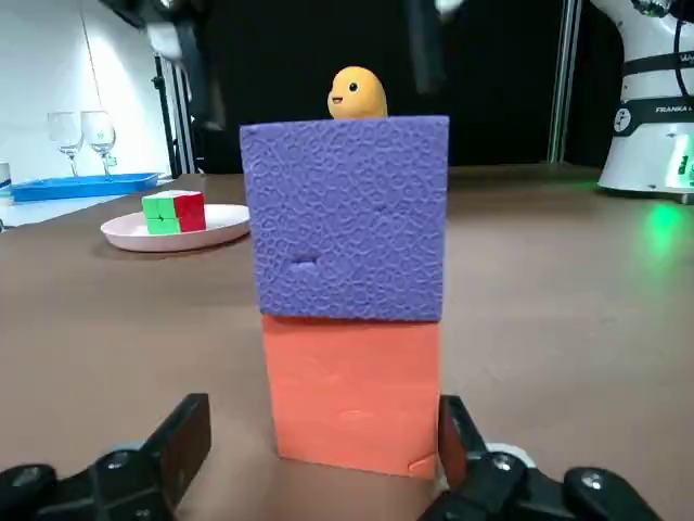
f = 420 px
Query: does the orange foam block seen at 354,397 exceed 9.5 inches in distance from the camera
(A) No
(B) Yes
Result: A
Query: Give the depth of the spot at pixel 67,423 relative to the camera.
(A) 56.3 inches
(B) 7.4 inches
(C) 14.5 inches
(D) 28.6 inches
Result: B
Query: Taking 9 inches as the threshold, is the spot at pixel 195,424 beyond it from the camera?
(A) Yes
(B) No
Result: B
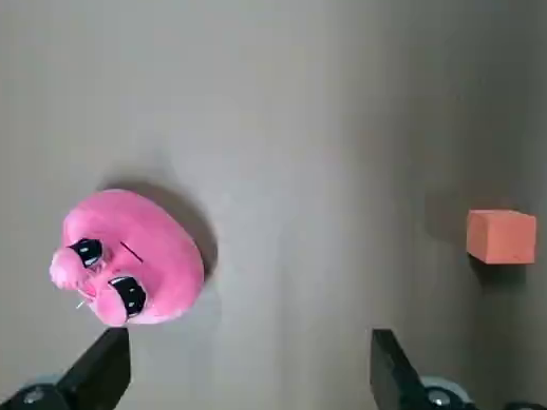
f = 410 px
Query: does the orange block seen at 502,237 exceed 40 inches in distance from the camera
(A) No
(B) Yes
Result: A
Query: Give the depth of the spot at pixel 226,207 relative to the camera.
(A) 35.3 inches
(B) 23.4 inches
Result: B
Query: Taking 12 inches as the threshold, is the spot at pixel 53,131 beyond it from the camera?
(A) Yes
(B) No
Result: A
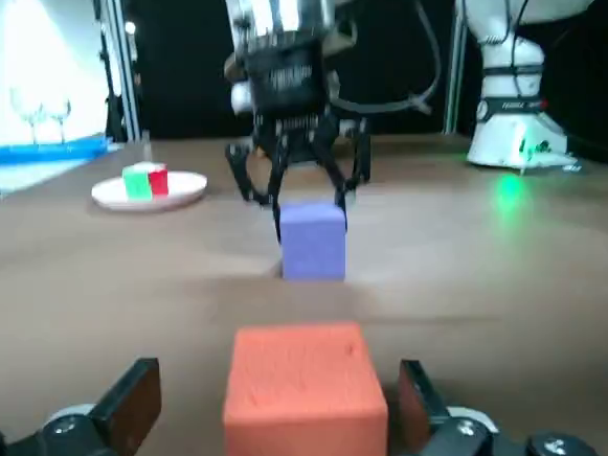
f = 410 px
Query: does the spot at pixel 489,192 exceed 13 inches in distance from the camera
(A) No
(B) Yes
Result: B
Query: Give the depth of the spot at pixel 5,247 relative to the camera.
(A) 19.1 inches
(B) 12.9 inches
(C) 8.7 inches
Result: A
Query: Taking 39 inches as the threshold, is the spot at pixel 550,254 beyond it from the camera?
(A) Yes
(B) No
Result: B
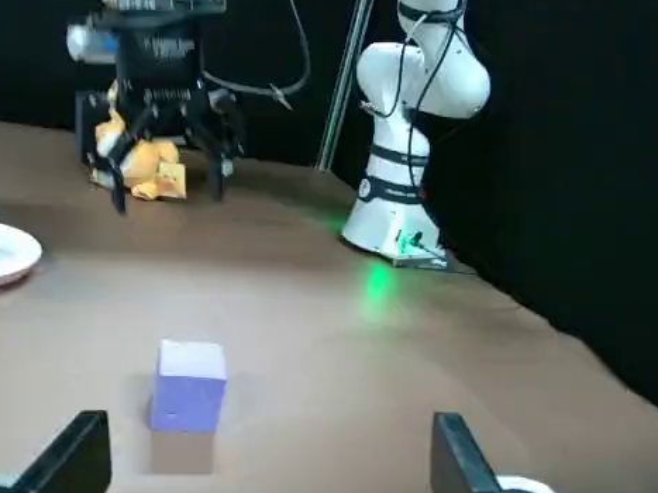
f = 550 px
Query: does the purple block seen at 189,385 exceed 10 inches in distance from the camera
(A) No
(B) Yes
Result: B
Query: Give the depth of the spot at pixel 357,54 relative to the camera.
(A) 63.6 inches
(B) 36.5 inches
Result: A
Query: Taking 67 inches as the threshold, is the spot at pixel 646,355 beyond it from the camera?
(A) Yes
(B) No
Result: B
